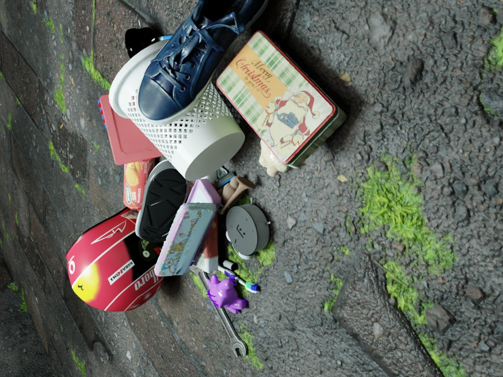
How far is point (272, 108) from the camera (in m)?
0.704
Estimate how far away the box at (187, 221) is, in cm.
96.0
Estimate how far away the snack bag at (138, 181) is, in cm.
121.1
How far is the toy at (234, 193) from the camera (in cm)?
91.5
